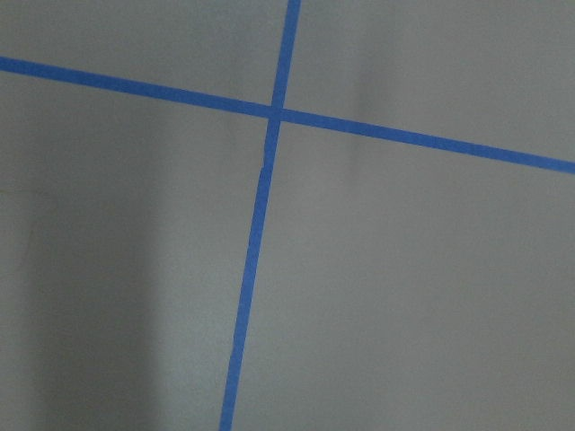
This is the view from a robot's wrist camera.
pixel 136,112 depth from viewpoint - 31.1 cm
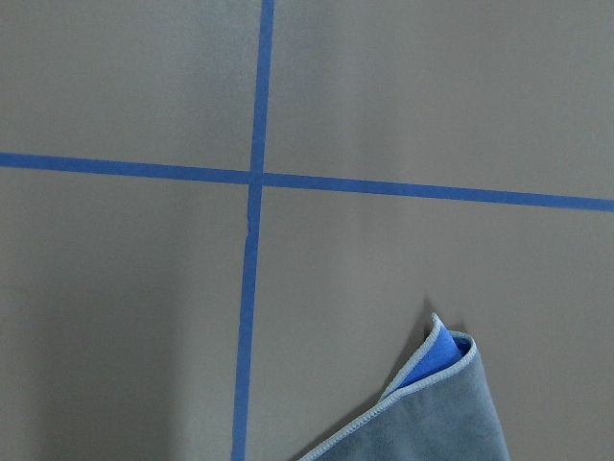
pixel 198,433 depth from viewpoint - 31.7 cm
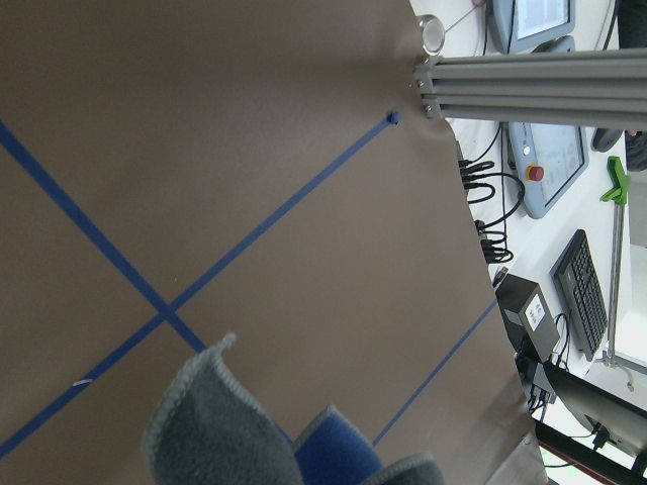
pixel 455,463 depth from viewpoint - 85.3 cm
